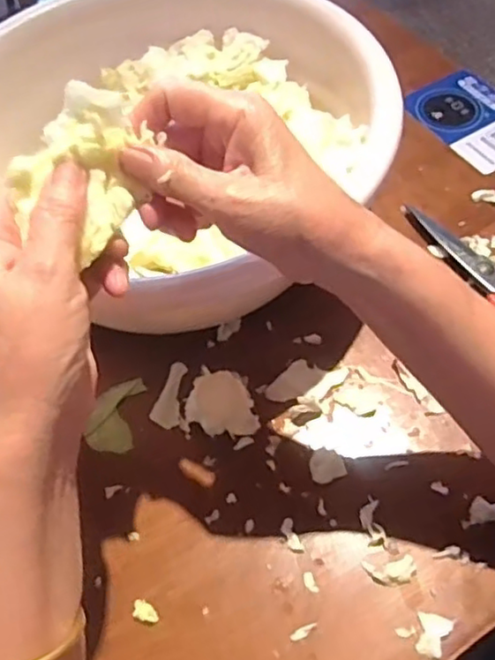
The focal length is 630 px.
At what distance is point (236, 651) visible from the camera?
14.65 inches

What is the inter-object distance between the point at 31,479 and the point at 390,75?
0.358m

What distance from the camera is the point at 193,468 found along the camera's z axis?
1.403 ft

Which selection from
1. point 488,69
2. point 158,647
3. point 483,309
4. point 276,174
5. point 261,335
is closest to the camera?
point 276,174

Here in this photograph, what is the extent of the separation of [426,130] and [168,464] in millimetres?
386

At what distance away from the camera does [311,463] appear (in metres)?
0.425

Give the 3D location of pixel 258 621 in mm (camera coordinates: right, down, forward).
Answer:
(6, 167, 378)

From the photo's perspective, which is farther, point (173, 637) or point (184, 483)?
point (184, 483)

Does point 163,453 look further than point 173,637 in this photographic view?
Yes

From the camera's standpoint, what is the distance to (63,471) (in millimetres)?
271

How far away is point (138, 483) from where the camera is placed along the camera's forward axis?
426 mm

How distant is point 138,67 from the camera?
0.546 m

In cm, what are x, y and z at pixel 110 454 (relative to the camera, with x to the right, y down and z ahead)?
(-9.3, 8.4, 43.8)

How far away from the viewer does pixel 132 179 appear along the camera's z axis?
28.5cm

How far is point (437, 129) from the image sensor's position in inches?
23.25

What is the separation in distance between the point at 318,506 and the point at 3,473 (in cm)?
22.3

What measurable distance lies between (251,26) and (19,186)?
1.096 ft

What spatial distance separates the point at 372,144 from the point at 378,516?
0.238 metres

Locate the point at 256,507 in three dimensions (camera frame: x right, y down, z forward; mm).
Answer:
(6, 112, 411)

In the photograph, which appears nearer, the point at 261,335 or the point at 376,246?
the point at 376,246

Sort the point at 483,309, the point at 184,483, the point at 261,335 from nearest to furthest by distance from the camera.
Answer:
the point at 483,309
the point at 184,483
the point at 261,335

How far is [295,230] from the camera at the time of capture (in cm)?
27.0

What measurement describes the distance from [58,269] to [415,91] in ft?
1.619
